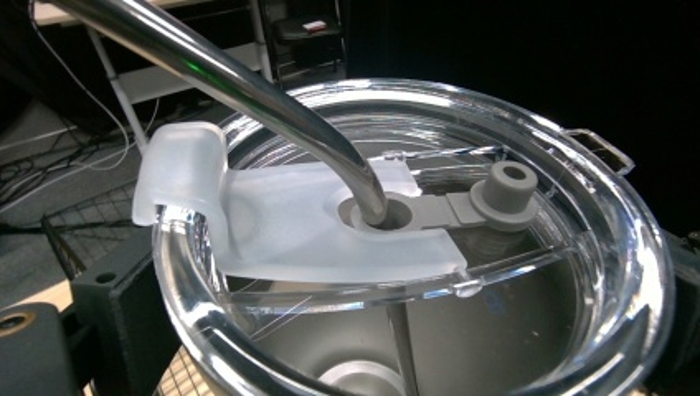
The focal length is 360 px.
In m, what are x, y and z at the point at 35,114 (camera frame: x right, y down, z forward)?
(-1.645, -0.439, 1.859)

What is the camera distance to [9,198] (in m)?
1.608

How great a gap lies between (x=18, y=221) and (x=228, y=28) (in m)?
1.270

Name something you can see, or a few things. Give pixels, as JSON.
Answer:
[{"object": "metal straw", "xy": [250, 84]}, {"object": "grey plug", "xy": [506, 193]}]

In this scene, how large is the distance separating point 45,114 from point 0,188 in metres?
0.452

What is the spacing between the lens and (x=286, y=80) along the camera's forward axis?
240.7 centimetres

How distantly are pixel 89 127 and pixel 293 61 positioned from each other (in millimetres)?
1248

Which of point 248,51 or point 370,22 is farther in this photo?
point 248,51

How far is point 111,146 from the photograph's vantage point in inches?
76.61

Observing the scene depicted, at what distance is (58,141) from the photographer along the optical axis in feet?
6.392

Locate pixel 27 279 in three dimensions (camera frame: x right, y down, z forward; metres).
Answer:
(-1.120, 0.282, 1.235)

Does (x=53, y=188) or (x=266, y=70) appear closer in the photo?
(x=53, y=188)

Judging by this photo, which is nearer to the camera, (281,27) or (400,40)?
(400,40)

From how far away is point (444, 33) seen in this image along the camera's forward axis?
1.161 m

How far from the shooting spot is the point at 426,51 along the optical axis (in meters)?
1.259

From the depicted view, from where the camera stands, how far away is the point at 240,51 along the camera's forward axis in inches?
74.75

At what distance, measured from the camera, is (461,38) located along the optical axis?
1.105 m

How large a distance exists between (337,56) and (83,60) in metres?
1.456
